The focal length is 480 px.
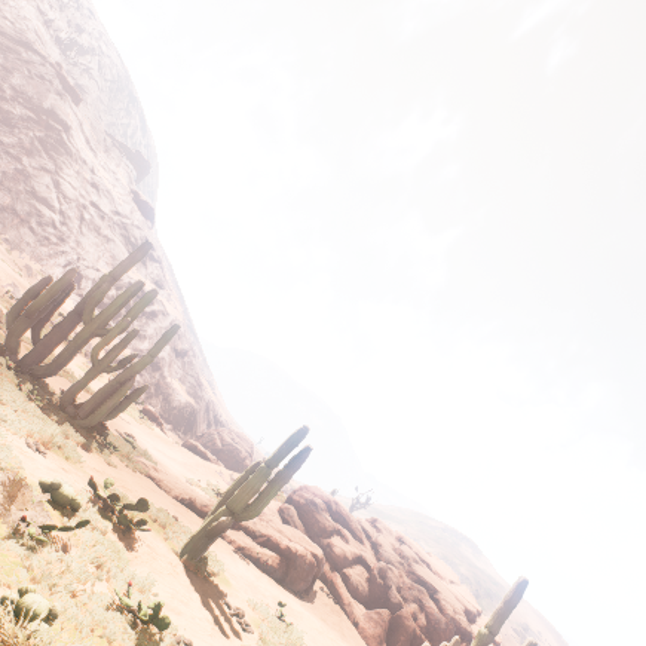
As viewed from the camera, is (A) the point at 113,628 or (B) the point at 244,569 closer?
(A) the point at 113,628

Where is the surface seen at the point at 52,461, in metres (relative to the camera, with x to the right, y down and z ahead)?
(-4.68, 2.42, 8.02)

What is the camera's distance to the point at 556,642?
67000 mm

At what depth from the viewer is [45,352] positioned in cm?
1467

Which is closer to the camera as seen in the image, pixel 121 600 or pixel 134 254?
pixel 121 600

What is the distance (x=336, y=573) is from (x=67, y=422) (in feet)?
40.6

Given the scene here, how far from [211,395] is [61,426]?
4993cm

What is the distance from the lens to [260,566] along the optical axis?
45.4ft

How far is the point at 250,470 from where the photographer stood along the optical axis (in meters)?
9.90

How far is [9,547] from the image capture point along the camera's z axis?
4580 millimetres

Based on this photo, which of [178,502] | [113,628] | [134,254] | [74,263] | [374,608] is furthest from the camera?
[74,263]

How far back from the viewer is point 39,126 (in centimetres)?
4735

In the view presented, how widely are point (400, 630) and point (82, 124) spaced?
6084 centimetres

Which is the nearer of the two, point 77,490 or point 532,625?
point 77,490

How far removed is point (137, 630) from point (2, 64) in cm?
6018

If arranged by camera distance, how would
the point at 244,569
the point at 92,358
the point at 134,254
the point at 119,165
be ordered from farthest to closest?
the point at 119,165 > the point at 134,254 > the point at 92,358 > the point at 244,569

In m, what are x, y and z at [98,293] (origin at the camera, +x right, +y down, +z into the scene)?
(-7.01, -0.84, 15.09)

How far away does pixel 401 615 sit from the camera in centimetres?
1729

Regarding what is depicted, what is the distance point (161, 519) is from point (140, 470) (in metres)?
4.32

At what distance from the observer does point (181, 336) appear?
5364 centimetres

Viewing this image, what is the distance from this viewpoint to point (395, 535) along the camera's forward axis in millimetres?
24565

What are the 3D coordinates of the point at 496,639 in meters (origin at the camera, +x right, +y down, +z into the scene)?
(8.05, 14.70, 20.44)

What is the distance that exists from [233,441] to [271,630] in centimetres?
3938
